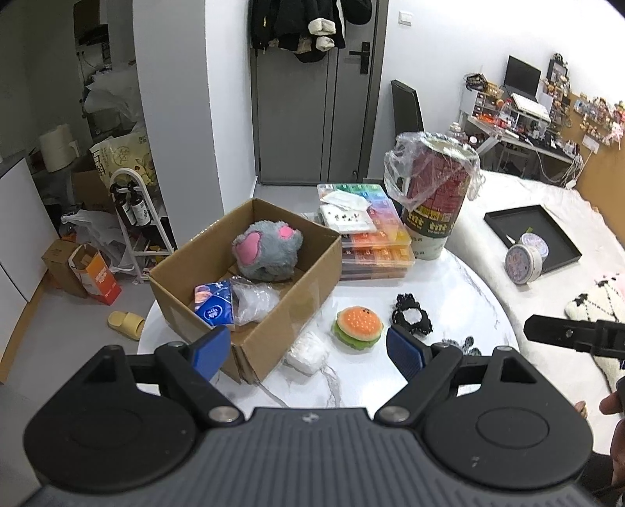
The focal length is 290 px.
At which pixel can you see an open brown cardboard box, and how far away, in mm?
(289, 308), 304 mm

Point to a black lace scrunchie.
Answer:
[412, 314]

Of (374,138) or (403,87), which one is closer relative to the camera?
(403,87)

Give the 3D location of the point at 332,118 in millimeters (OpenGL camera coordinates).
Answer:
(149, 911, -1707)

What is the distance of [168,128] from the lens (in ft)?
2.711

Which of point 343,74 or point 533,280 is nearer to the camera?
point 533,280

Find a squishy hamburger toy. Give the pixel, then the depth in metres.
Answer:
(358, 326), 0.351 metres

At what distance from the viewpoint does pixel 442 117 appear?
65.37 inches

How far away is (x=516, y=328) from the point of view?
675mm

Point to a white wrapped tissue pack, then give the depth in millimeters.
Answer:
(307, 353), 322 millimeters

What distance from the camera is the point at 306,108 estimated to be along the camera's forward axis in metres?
1.657

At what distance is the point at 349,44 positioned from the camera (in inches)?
53.41

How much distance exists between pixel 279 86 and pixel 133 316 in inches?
59.44

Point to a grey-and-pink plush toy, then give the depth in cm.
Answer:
(268,249), 36.9 cm

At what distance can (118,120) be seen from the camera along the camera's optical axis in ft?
5.232

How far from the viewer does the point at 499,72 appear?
1.351 meters

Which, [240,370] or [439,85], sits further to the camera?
[439,85]

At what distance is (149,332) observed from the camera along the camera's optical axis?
357 mm

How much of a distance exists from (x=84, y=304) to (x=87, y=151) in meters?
0.937

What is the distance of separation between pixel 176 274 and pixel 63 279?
1.331m

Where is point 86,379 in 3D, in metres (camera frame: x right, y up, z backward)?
(-0.066, -0.036, -0.062)

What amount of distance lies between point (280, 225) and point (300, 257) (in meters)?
0.066

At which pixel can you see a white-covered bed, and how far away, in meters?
[547,218], 1.033 meters
